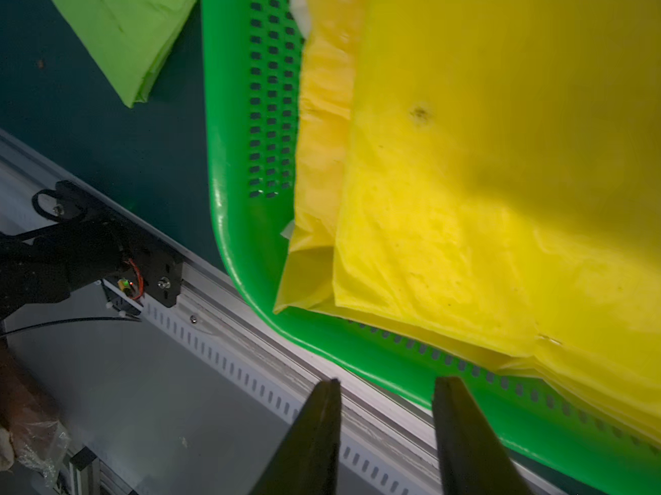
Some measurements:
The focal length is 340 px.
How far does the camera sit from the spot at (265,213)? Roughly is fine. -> 22 centimetres
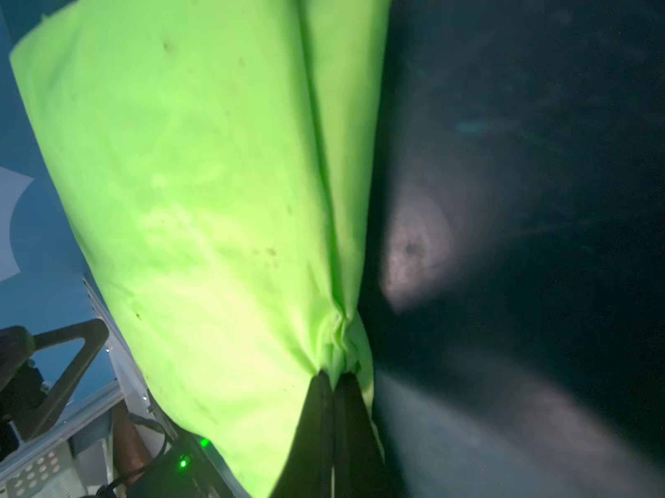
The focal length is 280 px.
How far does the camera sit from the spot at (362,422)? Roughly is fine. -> 7 centimetres
